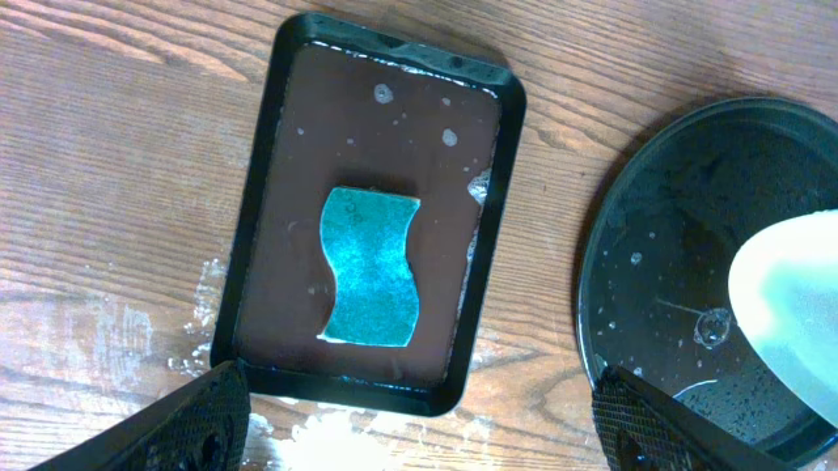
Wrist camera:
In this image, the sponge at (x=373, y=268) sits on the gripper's left.
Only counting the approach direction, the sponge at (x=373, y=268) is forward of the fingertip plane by twenty-three centimetres.
